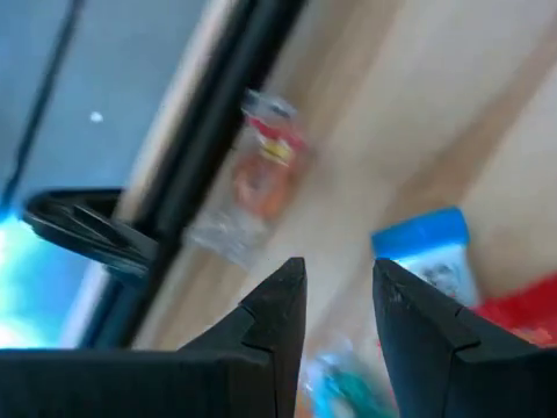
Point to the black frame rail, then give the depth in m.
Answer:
(202,128), 0.164 m

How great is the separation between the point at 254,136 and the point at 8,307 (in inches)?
79.90

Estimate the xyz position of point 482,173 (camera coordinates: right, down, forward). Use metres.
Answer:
(0.075, -0.013, 0.131)

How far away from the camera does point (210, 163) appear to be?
6.68 inches

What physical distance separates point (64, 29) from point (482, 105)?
1764 mm

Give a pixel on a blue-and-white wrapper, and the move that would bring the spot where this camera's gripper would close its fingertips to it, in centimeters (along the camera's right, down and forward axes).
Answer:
(428, 250), offset (3.5, -0.5, 2.3)

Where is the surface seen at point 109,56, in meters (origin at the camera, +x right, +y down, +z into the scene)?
(-0.607, -0.552, 1.407)

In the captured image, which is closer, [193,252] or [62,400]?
[62,400]

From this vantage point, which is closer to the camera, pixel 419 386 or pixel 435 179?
pixel 419 386

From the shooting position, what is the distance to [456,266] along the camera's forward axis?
129mm

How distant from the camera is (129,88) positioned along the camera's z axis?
1.37m

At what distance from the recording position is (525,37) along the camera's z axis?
124 millimetres

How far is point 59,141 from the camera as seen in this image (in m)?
1.55

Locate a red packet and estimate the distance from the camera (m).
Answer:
(556, 308), 0.116 m

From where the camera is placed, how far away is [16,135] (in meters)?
1.66

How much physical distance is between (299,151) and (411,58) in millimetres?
57

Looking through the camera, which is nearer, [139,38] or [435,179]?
[435,179]

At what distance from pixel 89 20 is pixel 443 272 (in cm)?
167.5

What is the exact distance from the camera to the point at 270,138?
0.513 ft

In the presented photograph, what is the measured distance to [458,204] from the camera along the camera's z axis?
5.33 inches
